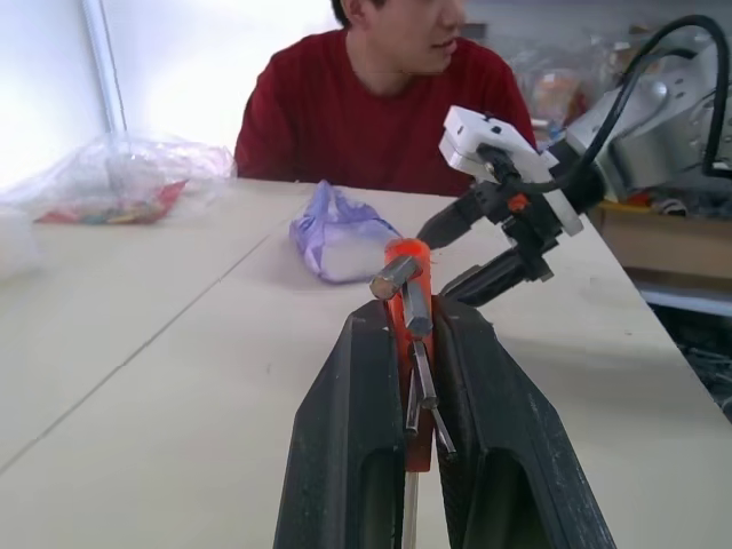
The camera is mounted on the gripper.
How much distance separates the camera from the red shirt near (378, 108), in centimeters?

Close to 79.9cm.

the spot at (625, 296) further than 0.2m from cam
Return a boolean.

True

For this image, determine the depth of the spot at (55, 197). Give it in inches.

I'd estimate 21.4in.

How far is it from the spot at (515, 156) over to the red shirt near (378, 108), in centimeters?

My estimate is 58.8cm.

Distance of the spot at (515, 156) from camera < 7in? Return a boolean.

False

